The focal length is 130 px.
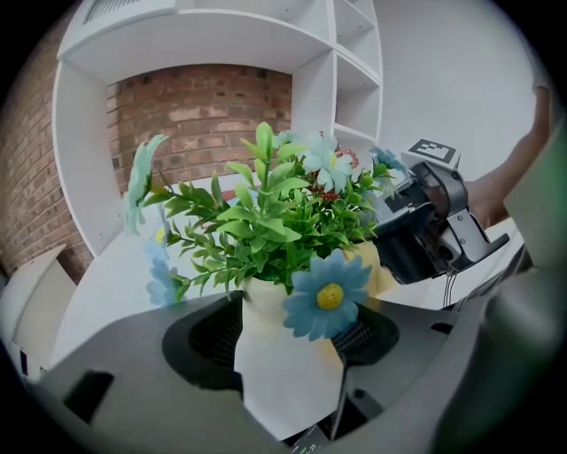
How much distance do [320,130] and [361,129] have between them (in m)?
0.28

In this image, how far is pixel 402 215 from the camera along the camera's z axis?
0.10m

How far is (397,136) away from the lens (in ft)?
1.56

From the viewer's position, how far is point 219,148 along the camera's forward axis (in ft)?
1.55

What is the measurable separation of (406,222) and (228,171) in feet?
1.99

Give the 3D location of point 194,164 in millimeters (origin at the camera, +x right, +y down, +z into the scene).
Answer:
(-362, -247, 453)

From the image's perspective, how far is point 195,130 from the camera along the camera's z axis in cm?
39.4

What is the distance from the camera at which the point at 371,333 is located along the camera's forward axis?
47 millimetres

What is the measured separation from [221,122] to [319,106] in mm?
372

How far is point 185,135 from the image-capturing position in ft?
1.26

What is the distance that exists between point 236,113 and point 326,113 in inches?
14.07

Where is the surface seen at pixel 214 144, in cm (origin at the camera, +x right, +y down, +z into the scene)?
(-28.0, -32.6, 45.6)

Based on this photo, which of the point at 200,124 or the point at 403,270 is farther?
the point at 200,124

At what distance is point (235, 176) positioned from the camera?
48.5cm

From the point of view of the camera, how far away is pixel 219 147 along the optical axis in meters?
0.47

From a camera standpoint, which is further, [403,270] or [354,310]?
[403,270]

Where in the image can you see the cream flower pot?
[285, 356]

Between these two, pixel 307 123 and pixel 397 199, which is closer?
pixel 397 199
